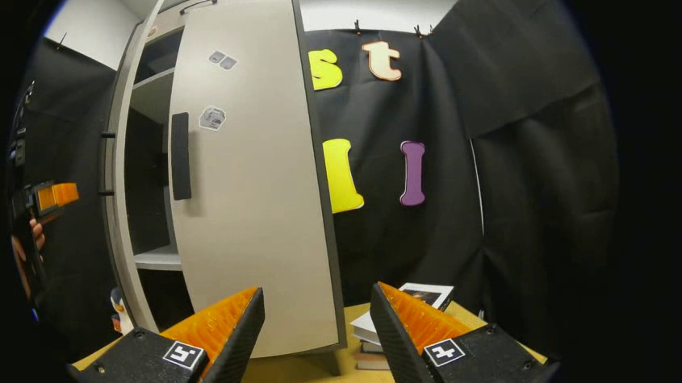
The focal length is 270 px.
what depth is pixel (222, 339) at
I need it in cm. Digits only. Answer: 8.2
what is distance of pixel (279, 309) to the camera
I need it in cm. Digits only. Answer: 38.8
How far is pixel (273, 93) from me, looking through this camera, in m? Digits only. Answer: 0.430
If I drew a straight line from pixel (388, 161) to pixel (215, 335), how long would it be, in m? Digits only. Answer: 1.314
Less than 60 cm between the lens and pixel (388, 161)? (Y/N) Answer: N
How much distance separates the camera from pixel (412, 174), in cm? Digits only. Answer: 135.6
